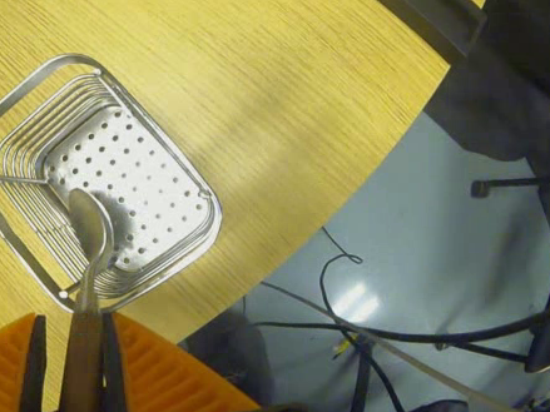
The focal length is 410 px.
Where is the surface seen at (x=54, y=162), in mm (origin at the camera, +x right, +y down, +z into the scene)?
(-134, -30, 223)

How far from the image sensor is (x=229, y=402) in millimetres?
94

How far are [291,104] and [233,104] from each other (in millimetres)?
36

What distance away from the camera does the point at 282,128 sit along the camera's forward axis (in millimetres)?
244

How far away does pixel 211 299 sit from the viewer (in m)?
0.24

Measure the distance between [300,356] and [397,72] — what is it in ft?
3.31

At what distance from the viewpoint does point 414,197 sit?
1110mm

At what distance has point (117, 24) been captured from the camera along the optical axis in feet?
0.77

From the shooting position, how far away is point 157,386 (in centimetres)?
9.6

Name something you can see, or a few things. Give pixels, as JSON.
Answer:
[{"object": "spoon", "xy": [90, 231]}, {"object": "wire cutlery holder", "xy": [5, 124]}]

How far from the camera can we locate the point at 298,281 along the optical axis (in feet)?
3.56

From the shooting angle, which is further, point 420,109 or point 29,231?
point 420,109

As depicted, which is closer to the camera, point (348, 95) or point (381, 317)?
point (348, 95)

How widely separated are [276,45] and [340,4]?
6.2 cm

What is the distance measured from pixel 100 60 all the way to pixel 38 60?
4.8cm

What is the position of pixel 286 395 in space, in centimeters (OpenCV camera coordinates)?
(9.7, 61.2, 109.0)

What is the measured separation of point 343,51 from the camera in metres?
0.25
